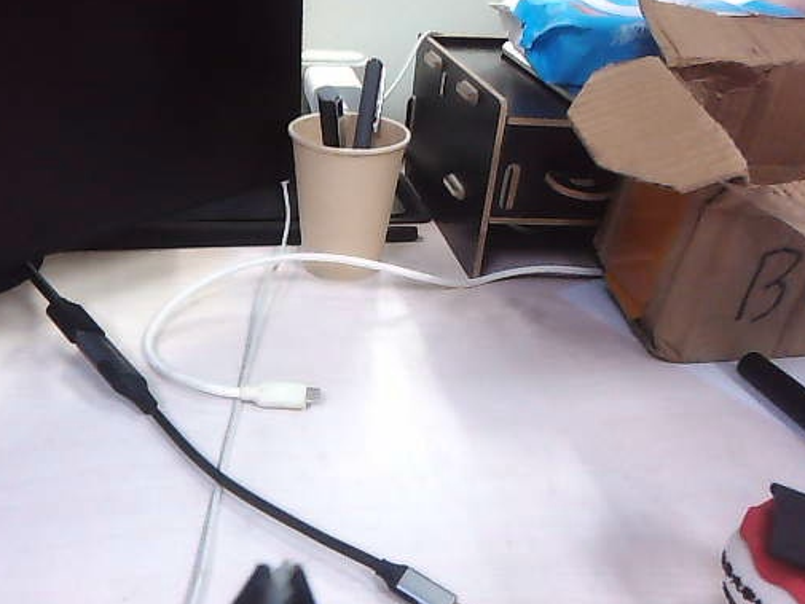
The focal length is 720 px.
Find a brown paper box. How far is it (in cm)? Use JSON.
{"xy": [724, 241], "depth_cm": 35.7}
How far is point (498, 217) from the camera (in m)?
0.458
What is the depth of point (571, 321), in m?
0.446
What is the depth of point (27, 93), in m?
0.336
